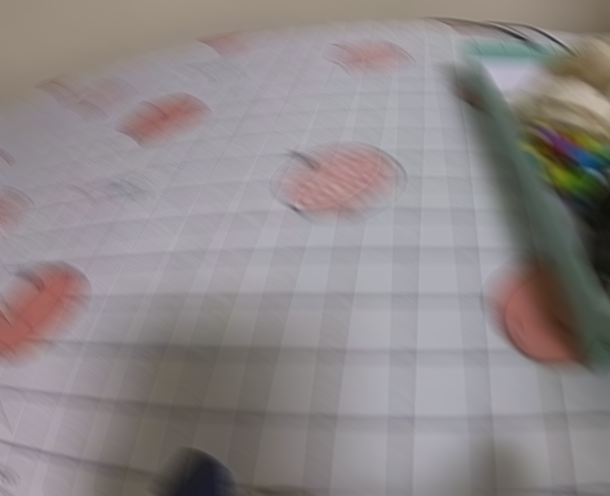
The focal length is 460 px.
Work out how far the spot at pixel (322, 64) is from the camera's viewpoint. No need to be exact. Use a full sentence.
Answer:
The spot at pixel (322, 64) sits 0.42 m from the camera.
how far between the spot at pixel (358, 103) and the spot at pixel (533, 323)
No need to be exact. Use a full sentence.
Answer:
Between the spot at pixel (358, 103) and the spot at pixel (533, 323), the distance is 0.23 m.
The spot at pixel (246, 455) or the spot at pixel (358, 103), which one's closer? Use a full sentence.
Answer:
Of the spot at pixel (358, 103) and the spot at pixel (246, 455), the lower depth value goes to the spot at pixel (246, 455).
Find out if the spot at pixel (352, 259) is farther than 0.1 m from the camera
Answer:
Yes.
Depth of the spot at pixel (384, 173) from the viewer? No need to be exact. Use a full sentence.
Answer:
The distance from the camera to the spot at pixel (384, 173) comes out to 0.27 m.
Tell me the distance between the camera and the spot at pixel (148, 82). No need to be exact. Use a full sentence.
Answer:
The range from the camera to the spot at pixel (148, 82) is 0.49 m.
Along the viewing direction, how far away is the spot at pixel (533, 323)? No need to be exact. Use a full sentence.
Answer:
The distance from the camera to the spot at pixel (533, 323) is 0.17 m.
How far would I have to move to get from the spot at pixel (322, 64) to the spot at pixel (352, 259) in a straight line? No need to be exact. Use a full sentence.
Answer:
The vector from the spot at pixel (322, 64) to the spot at pixel (352, 259) has a length of 0.27 m.
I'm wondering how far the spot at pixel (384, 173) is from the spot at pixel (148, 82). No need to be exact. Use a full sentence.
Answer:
The estimated distance from the spot at pixel (384, 173) to the spot at pixel (148, 82) is 0.36 m.
